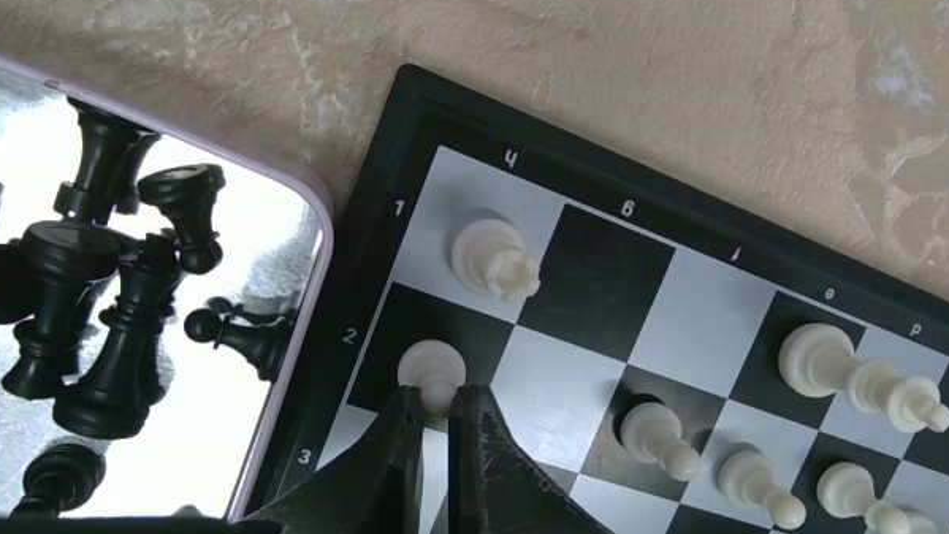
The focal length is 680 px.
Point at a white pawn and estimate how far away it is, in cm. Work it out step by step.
Pixel: (748, 487)
Edges: (721, 466), (804, 507)
Apparent size = √((804 - 721)² + (507 - 466)²) = 93 px
Physical size ≈ 2.3 cm
Distance = focal length × physical size / apparent size = 680 × 2.3 / 93 = 16.8 cm
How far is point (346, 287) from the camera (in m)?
0.155
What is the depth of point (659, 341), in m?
0.173
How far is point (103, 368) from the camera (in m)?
0.150
